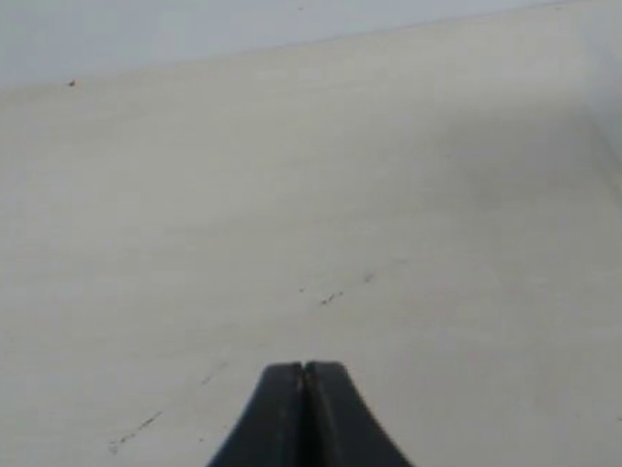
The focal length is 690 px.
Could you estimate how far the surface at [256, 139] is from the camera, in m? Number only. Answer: 0.526
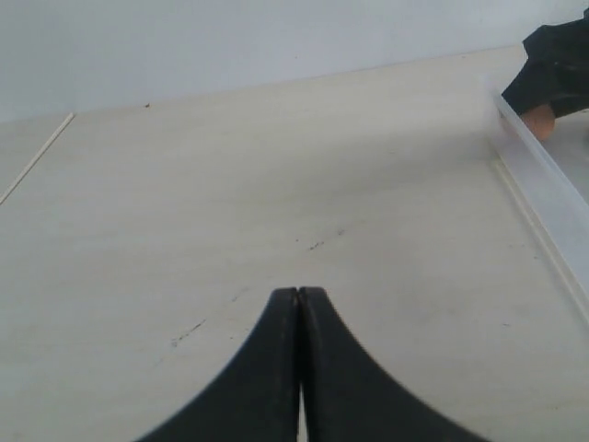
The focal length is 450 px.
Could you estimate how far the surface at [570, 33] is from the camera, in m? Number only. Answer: 0.354
